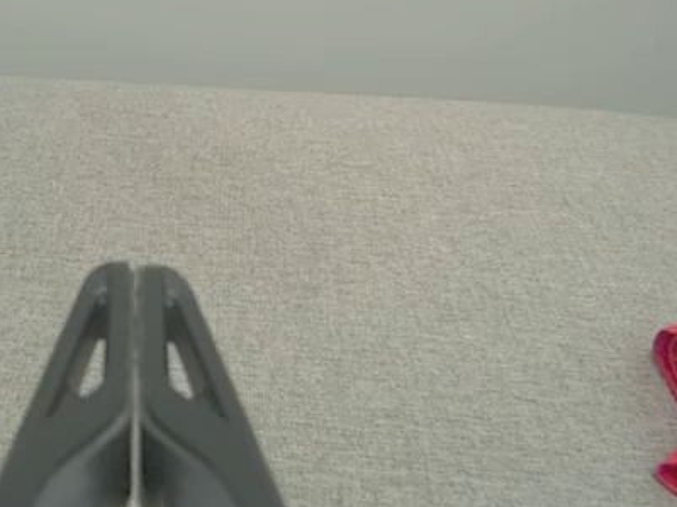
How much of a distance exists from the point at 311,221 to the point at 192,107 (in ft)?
0.419

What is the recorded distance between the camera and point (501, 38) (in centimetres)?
67.0

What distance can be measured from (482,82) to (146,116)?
336 millimetres

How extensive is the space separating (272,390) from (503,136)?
0.248 metres

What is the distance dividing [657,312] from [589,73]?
36.3 centimetres

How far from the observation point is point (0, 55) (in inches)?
25.83

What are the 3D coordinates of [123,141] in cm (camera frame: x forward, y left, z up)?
(40.7, 10.6, 5.6)

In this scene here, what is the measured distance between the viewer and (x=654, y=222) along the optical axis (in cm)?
43.2

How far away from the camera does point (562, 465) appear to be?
0.979 ft

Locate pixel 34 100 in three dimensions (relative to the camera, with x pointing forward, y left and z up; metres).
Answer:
(0.437, 0.165, 0.085)

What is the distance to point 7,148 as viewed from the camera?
0.382m

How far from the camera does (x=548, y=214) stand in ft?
1.381

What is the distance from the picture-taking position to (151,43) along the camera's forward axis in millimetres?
658

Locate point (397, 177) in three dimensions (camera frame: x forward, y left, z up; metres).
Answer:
(0.422, -0.027, 0.037)

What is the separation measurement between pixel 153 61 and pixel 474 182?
0.339 m

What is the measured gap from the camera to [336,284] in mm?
345

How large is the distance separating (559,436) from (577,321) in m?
0.064

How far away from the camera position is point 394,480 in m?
0.277
